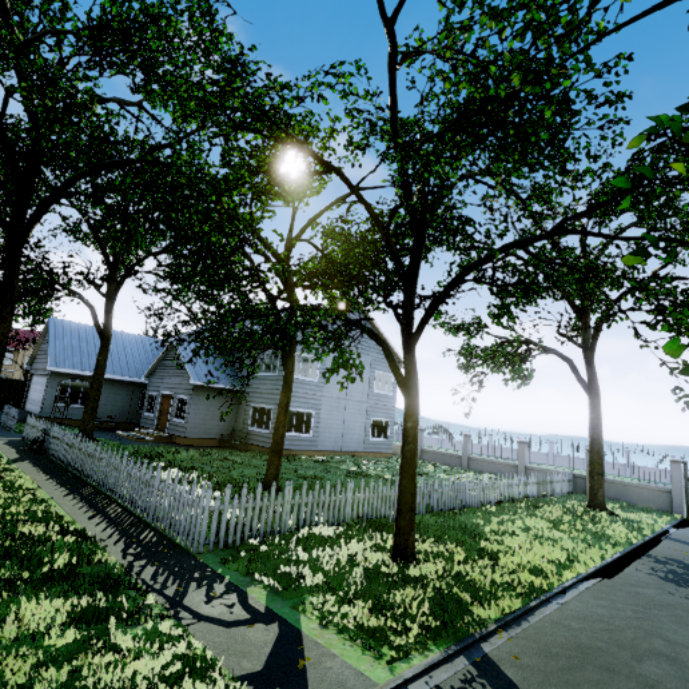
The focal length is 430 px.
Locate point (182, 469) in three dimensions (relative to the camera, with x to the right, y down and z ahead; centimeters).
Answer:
(-575, 436, 1492)

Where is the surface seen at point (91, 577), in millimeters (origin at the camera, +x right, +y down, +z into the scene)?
(-3635, 3316, 6066)

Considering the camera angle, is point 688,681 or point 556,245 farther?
point 556,245

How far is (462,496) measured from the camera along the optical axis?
1486 cm

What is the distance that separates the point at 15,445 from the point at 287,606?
16.2 metres

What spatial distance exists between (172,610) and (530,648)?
190 inches

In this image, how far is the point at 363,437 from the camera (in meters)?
27.0

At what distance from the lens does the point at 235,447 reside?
79.8 ft

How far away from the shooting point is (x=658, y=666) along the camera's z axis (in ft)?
20.3

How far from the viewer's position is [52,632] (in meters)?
4.59

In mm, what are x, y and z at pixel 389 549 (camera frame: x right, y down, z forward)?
(864, 4129, 8982)

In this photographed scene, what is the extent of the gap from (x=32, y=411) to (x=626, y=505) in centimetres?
3333

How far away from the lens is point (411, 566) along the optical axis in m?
8.10

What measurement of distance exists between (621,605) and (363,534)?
4.85 m

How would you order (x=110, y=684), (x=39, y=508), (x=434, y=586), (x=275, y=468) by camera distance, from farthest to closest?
(x=275, y=468), (x=39, y=508), (x=434, y=586), (x=110, y=684)

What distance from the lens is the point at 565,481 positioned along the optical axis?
2237 centimetres

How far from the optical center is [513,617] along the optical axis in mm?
7062

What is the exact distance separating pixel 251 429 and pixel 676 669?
64.5ft

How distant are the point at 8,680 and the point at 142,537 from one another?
14.1 ft

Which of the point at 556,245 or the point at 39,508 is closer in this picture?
the point at 39,508

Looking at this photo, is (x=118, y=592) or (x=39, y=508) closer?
(x=118, y=592)

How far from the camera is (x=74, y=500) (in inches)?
390

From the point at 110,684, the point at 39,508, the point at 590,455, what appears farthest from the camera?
the point at 590,455
